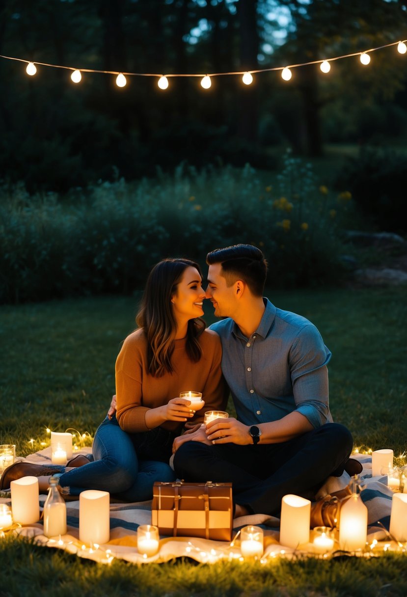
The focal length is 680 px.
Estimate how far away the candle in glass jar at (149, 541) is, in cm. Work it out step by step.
Edges: (148, 525), (148, 557)
Actual size ≈ 14.3 cm
Apparent size = 557 − 525 = 32 px
Depth = focal length × actual size ÷ apparent size = 680 × 14.3 ÷ 32 = 303.9 cm
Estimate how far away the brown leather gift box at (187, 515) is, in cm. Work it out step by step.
Edges: (151, 511), (233, 511)
Actual size ≈ 37.9 cm
Apparent size = 233 − 151 = 82 px
Depth = focal length × actual size ÷ apparent size = 680 × 37.9 ÷ 82 = 314.3 cm
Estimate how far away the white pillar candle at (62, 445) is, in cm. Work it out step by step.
Edges: (61, 432), (61, 464)
Actual size ≈ 20.5 cm
Apparent size = 464 − 432 = 32 px
Depth = focal length × actual size ÷ apparent size = 680 × 20.5 ÷ 32 = 435.6 cm
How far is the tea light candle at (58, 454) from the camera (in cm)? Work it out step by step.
Edges: (59, 443), (59, 465)
Actual size ≈ 14.3 cm
Apparent size = 465 − 443 = 22 px
Depth = focal length × actual size ÷ apparent size = 680 × 14.3 ÷ 22 = 442.0 cm
